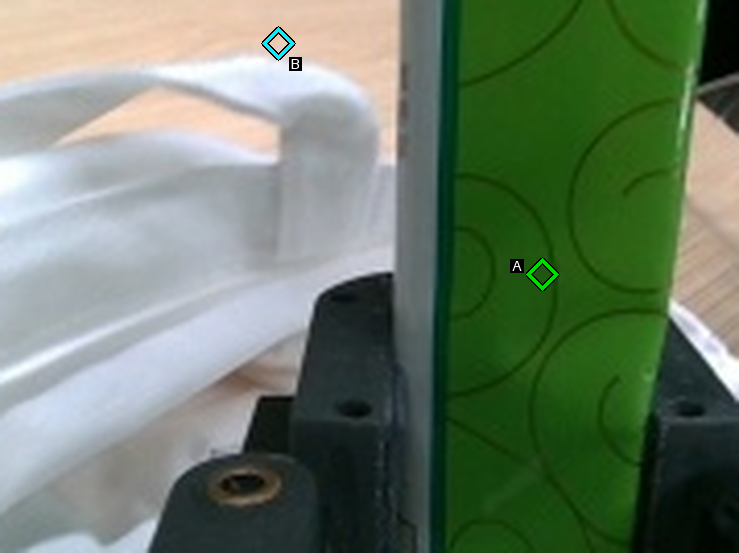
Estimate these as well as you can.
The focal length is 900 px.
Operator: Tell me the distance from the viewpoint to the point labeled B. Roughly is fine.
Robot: ~439 mm
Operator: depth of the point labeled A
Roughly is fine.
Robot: ~76 mm
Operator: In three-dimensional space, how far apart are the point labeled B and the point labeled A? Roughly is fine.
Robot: ~383 mm
